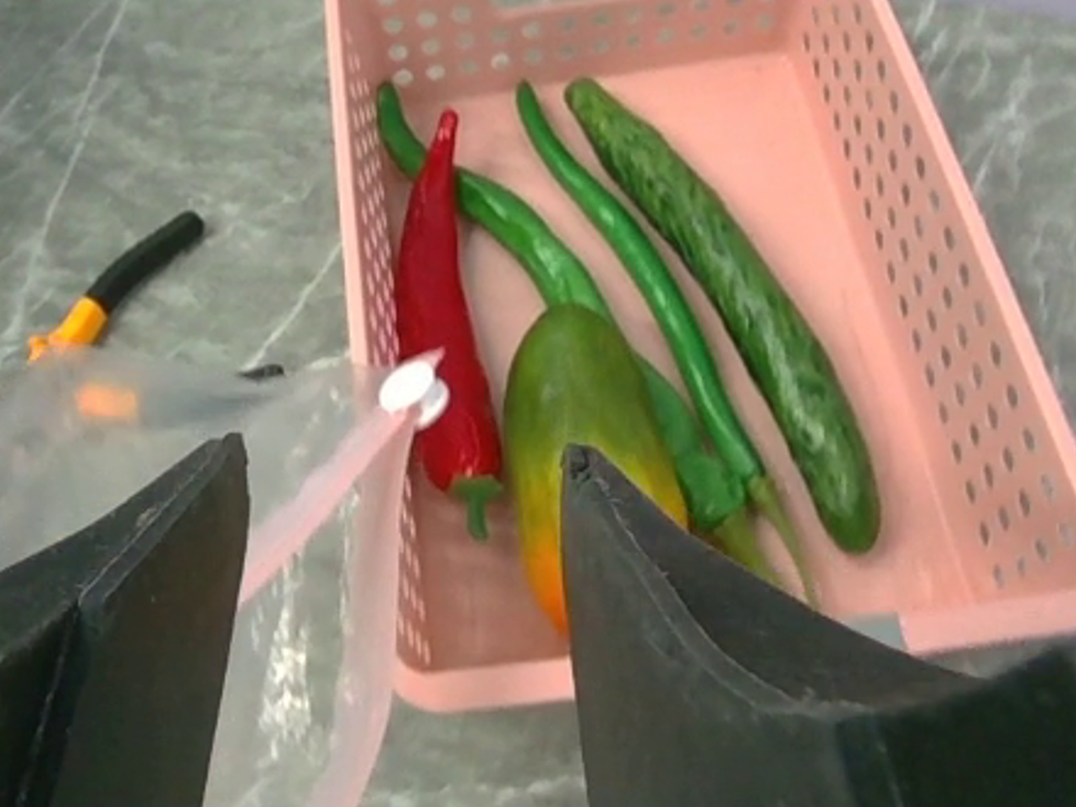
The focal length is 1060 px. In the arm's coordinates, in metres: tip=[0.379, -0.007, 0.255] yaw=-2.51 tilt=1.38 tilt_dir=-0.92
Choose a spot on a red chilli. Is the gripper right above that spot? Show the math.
Red chilli: pixel (431, 311)
Going straight down, the gripper lands at: (484, 690)
Error right in the picture ~ -0.022 m
Error up in the picture ~ 0.154 m
Picture right, in the arm's axes = (cos(yaw), sin(yaw)) = (cos(-2.51), sin(-2.51)) = (-0.807, -0.590)
Picture up, in the arm's axes = (-sin(yaw), cos(yaw)) = (0.590, -0.807)
Move = error right * picture right + error up * picture up = -0.022 * (-0.807, -0.590) + 0.154 * (0.590, -0.807) = (0.109, -0.111) m
New position = tip + move = (0.379, -0.007) + (0.109, -0.111) = (0.488, -0.118) m
Length of the move = sqrt(0.109**2 + (-0.111)**2) = 0.156 m
Lined up (within 0.02 m)? 0.156 >= 0.02, so no
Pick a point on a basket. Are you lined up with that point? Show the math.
Basket: pixel (747, 50)
Going straight down, the gripper lands at: (484, 690)
Error right in the picture ~ 0.120 m
Error up in the picture ~ 0.291 m
Picture right, in the arm's axes = (cos(yaw), sin(yaw)) = (cos(-2.51), sin(-2.51)) = (-0.807, -0.590)
Picture up, in the arm's axes = (-sin(yaw), cos(yaw)) = (0.590, -0.807)
Move = error right * picture right + error up * picture up = 0.120 * (-0.807, -0.590) + 0.291 * (0.590, -0.807) = (0.075, -0.306) m
New position = tip + move = (0.379, -0.007) + (0.075, -0.306) = (0.454, -0.313) m
Length of the move = sqrt(0.075**2 + (-0.306)**2) = 0.315 m
Lined up (within 0.02 m)? 0.315 >= 0.02, so no
